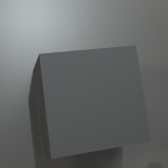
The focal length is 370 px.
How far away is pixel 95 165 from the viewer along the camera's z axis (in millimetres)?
215

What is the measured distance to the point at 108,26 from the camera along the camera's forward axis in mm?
228

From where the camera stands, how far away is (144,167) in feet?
0.722

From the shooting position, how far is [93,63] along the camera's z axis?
17.5 centimetres

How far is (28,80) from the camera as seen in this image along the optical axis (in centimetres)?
21.5

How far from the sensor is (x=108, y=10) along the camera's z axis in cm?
23.0

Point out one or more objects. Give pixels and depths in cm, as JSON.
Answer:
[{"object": "block", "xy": [89, 100], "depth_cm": 17.2}]
